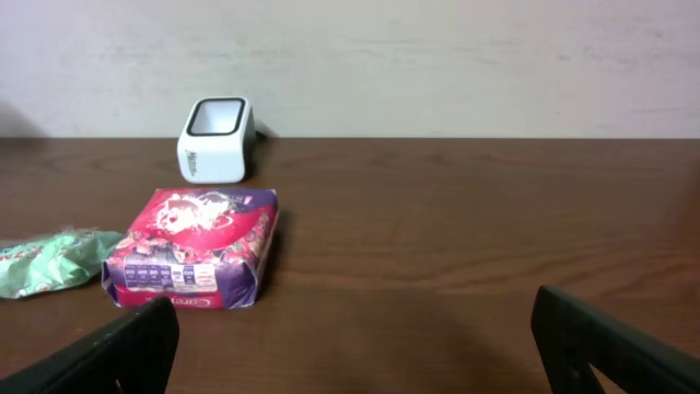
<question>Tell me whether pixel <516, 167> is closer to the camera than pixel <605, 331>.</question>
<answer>No.</answer>
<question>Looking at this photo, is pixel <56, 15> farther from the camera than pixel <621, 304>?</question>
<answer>Yes.</answer>
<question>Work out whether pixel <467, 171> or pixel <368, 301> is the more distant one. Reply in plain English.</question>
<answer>Farther: pixel <467, 171></answer>
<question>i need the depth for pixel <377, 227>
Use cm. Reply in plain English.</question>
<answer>Looks like 39.2cm.</answer>
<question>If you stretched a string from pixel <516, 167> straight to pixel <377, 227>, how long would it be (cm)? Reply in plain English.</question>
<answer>Best guess: 23.8cm.</answer>
